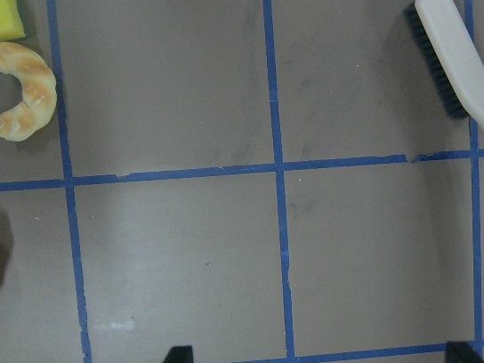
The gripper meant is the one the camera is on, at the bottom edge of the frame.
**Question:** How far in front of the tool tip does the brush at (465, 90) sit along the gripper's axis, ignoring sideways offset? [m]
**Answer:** 0.297

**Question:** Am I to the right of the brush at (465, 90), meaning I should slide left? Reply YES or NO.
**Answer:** NO

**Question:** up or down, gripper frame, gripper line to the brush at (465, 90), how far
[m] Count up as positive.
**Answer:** 0.154

